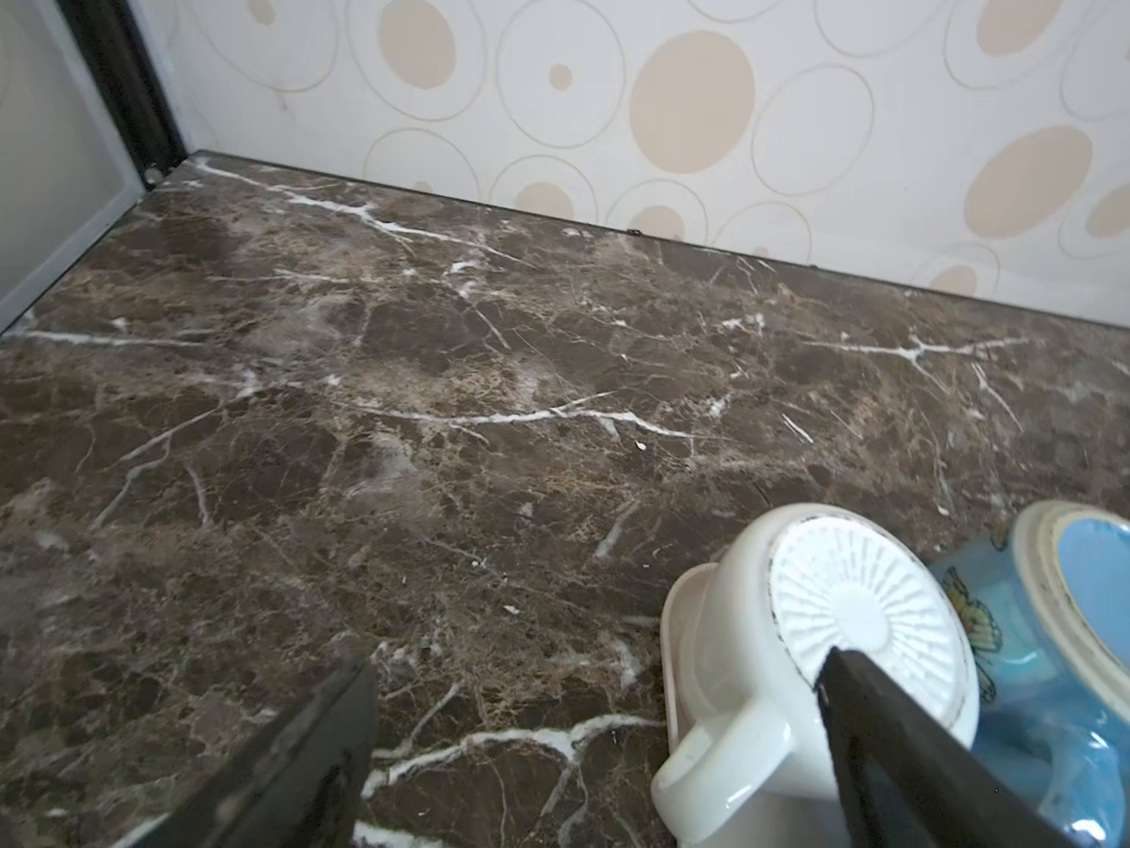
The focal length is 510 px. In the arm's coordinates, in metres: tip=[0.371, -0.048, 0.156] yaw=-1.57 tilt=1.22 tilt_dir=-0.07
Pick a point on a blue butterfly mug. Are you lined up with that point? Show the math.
Blue butterfly mug: at (1121, 672)
Spot straight below the gripper: (520, 802)
Gap right in the picture: about 0.168 m
Gap up in the picture: about 0.019 m
Picture right, in the arm's axes = (cos(yaw), sin(yaw)) = (cos(-1.57), sin(-1.57)) = (0.001, -1.000)
Picture up, in the arm's axes = (-sin(yaw), cos(yaw)) = (1.000, 0.001)
Move = gap right * picture right + gap up * picture up = 0.168 * (0.001, -1.000) + 0.019 * (1.000, 0.001) = (0.019, -0.168) m
New position = tip + move = (0.371, -0.048) + (0.019, -0.168) = (0.390, -0.216) m
Distance to move = sqrt(0.019^2 + (-0.168)^2) = 0.169 m
Lined up (within 0.02 m)? 0.169 >= 0.02, so no
